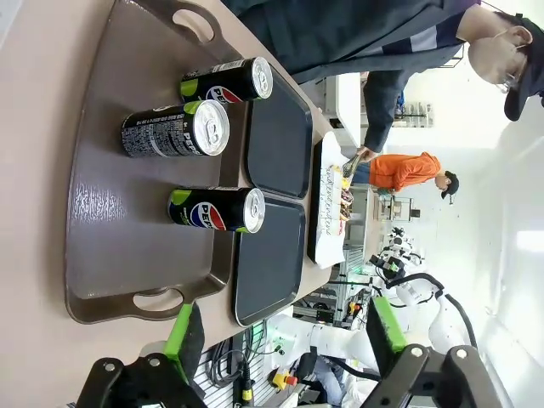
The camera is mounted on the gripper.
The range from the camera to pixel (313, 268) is 0.973 m.
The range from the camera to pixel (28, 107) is 0.205 m.
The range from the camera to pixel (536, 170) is 2.245 m.
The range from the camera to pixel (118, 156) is 0.309 m.
